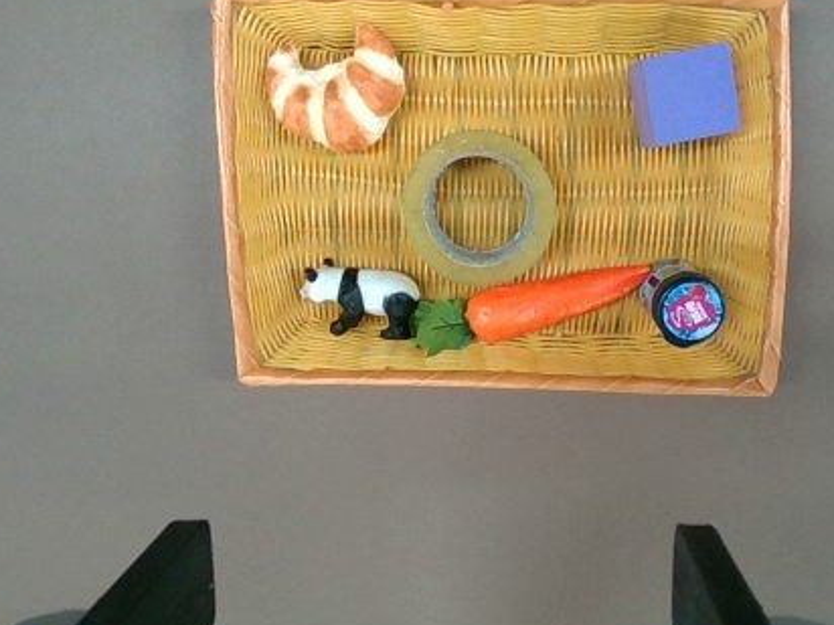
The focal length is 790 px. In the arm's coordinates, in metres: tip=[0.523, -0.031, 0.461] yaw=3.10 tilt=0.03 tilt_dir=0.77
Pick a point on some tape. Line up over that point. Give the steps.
Tape: pixel (466, 265)
Where the gripper would land: (493, 292)
Offset right in the picture ≈ -0.019 m
Offset up in the picture ≈ 0.022 m
Picture right, in the arm's axes = (cos(yaw), sin(yaw)) = (cos(3.10), sin(3.10)) = (-0.999, 0.042)
Picture up, in the arm's axes = (-sin(yaw), cos(yaw)) = (-0.042, -0.999)
Move = offset right * picture right + offset up * picture up = -0.019 * (-0.999, 0.042) + 0.022 * (-0.042, -0.999) = (0.018, -0.023) m
Goal = tip + move = (0.523, -0.031) + (0.018, -0.023) = (0.541, -0.054) m
Length of the move = sqrt(0.018^2 + (-0.023)^2) = 0.029 m
Lined up already (within 0.02 m)? 0.029 >= 0.02, so no
